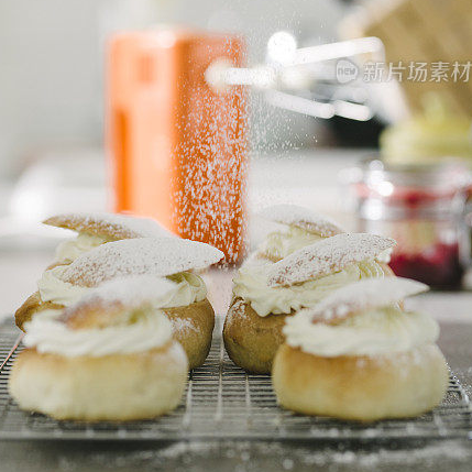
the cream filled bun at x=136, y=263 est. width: 0.09 m
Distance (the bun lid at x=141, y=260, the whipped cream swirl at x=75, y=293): 0.04 m
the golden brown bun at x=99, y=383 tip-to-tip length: 0.08 m
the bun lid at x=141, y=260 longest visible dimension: 0.08 m
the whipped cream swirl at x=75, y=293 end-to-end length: 0.09 m
